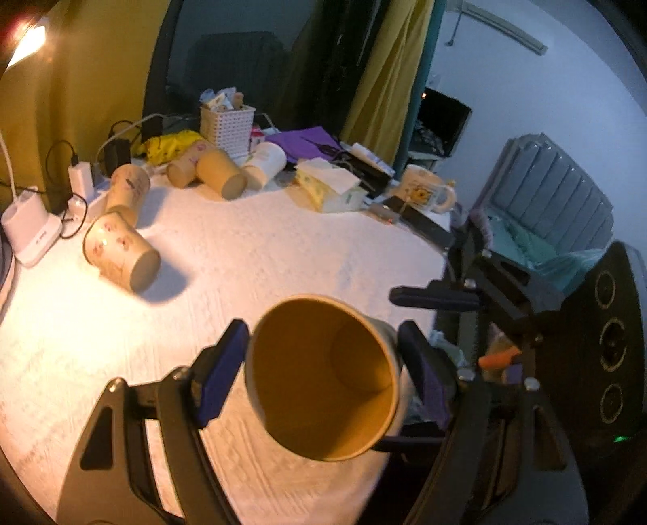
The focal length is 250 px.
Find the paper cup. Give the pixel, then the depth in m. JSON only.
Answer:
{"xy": [323, 380], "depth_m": 0.128}

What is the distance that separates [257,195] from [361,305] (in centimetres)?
26.5

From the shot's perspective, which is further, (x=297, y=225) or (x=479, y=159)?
(x=479, y=159)

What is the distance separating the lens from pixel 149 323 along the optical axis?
0.202 metres

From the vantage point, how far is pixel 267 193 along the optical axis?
42.9 centimetres

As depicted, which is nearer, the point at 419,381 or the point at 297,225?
the point at 419,381

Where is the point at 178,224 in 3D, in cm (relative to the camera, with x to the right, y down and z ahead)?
(-20.8, -5.4, 31.4)

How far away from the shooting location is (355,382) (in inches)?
5.19

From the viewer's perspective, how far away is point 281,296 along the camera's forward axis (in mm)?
279

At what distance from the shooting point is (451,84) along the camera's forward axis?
4.478ft

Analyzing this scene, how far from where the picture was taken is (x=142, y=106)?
31.0cm

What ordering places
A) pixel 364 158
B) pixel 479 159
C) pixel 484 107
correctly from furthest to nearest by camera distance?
pixel 479 159, pixel 484 107, pixel 364 158

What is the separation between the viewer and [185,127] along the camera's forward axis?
0.455 metres

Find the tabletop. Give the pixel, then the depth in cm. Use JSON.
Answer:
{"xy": [263, 250], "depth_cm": 32.3}

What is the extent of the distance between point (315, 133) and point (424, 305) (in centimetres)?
61.9

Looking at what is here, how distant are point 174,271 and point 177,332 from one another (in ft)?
0.279

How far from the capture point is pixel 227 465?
13.5 cm

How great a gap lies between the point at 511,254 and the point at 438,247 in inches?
53.98

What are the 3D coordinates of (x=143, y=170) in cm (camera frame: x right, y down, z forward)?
(-27.3, -14.1, 28.8)
